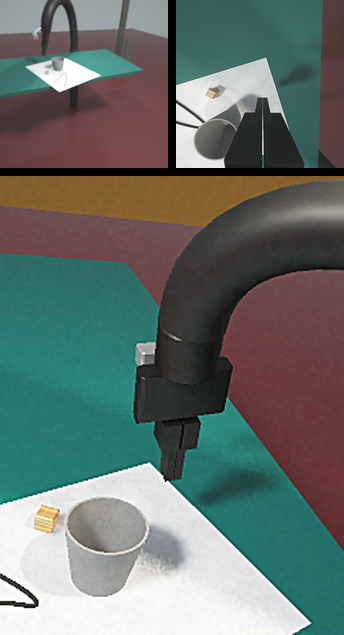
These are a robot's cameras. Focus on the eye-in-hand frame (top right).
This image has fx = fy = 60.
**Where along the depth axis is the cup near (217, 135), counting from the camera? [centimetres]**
16.6 centimetres

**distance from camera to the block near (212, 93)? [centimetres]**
17.5 centimetres

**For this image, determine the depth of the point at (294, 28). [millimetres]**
215 millimetres

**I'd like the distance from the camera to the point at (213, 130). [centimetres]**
16.5 centimetres

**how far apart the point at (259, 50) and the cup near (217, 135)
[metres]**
0.287 metres

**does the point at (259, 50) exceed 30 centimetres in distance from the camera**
no

